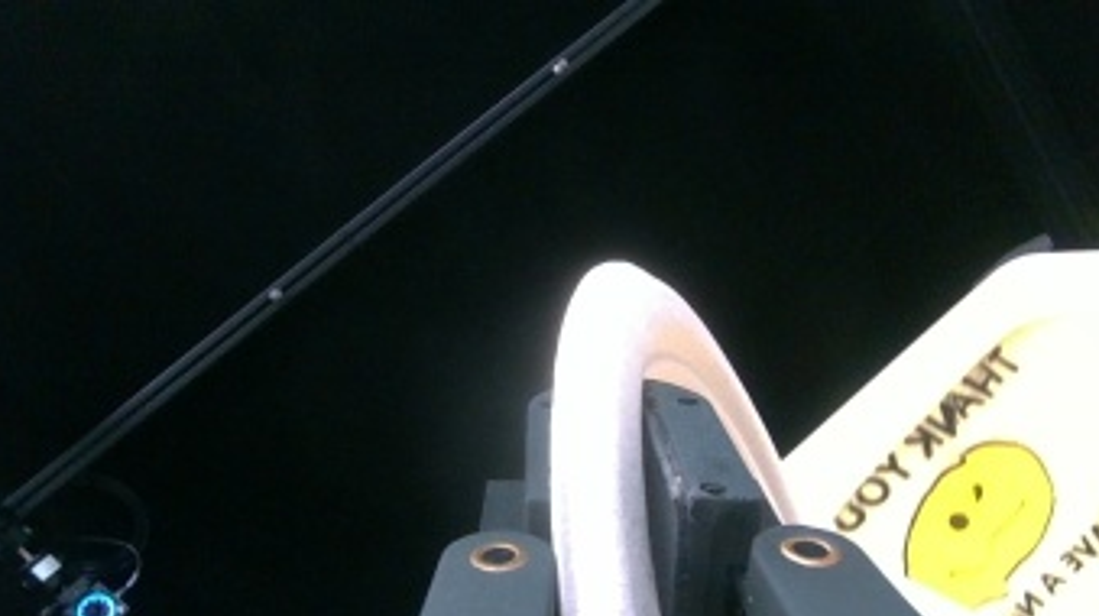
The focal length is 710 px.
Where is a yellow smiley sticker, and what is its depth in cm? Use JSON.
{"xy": [983, 510], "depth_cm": 31.8}
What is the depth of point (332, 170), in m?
1.183
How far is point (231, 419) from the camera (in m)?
1.221
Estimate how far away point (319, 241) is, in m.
1.197
